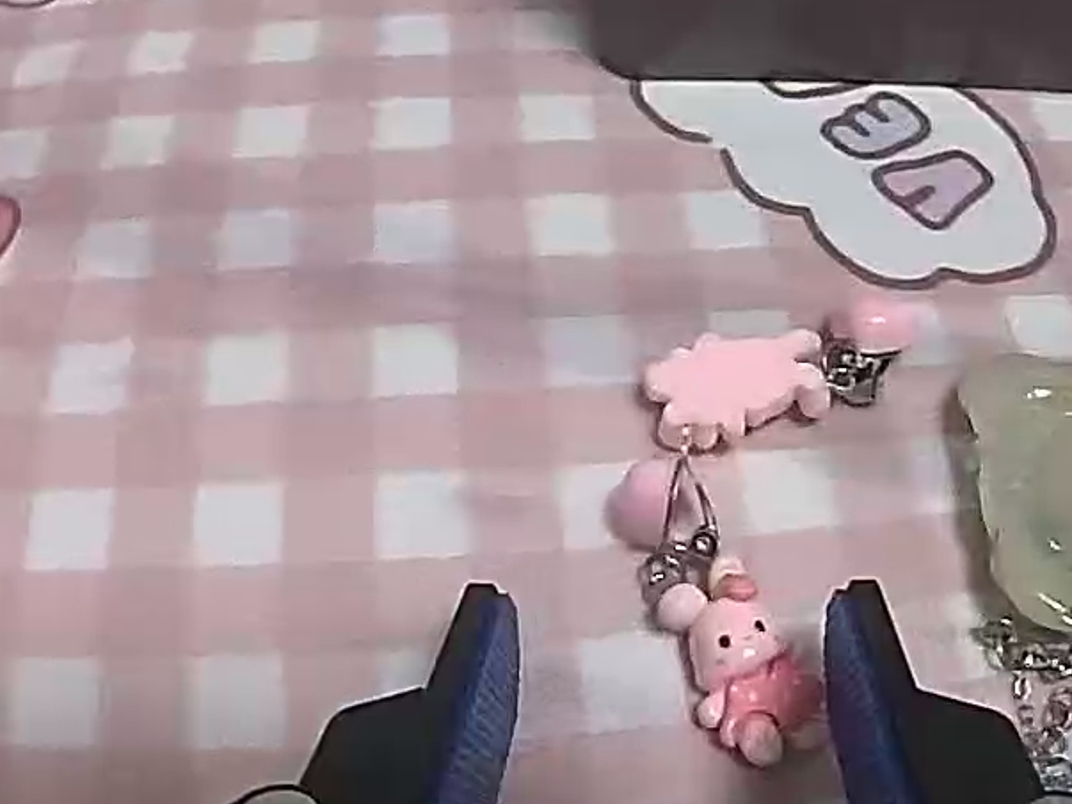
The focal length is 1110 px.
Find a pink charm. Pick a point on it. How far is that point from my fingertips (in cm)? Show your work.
Where the fingertips would meet: pixel (680, 626), depth ≈ 13.1 cm
Pink charm: pixel (722, 388), depth ≈ 15.1 cm
Ahead = object depth − fingertip depth = 15.1 − 13.1 = 2.0 cm
Right of the fingertips ≈ 0.6 cm
Down from the fingertips ≈ -2.8 cm
Total distance = √(ahead² + right² + down²) = √(2.0² + 0.6² + (-2.8)²) = 3.5 cm
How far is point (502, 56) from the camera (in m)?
0.194
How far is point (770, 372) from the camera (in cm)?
15.3
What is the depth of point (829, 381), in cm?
15.6
